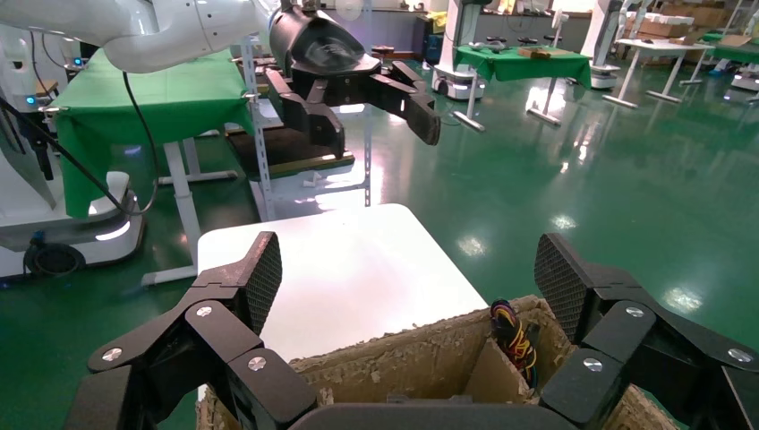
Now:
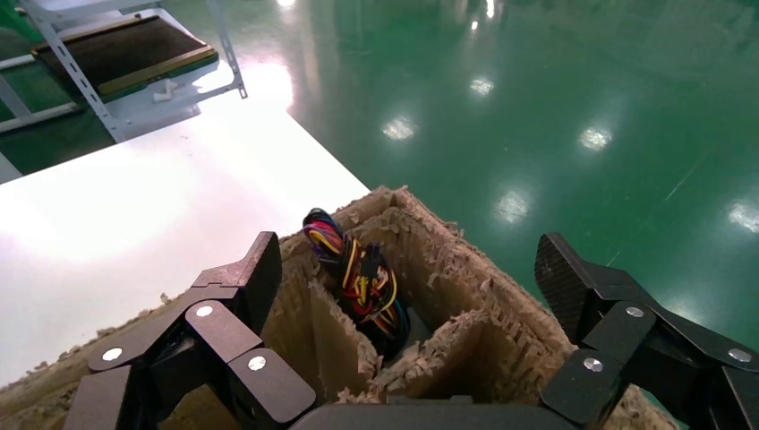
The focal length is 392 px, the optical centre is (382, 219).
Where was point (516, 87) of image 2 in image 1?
[602, 231]
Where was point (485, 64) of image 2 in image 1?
[570, 204]
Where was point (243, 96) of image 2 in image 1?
[367, 195]
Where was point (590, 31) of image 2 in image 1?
[681, 194]
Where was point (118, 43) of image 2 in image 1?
[283, 137]
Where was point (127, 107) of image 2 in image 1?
[281, 186]
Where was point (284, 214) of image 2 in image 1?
[415, 298]
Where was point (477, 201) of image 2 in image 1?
hidden
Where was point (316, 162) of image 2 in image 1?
[441, 264]
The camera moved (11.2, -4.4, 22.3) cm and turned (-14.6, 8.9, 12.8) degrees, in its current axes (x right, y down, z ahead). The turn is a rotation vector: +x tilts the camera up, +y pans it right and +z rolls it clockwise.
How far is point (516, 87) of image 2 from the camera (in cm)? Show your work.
Match in image 1: (602, 231)
Lens distortion: small
Without the rotation = (602, 231) rotated by (14.6, -8.9, -12.8) degrees = (521, 91)
Disparity in x = 521 − 516 = 5 px, too small to triangulate
Depth by eye ≈ 204.7 cm
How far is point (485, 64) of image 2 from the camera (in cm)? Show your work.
Match in image 1: (570, 204)
Lens distortion: small
Without the rotation = (570, 204) rotated by (14.6, -8.9, -12.8) degrees = (489, 70)
Disparity in y = 70 − 64 = 6 px, too small to triangulate
Depth by eye ≈ 220.8 cm
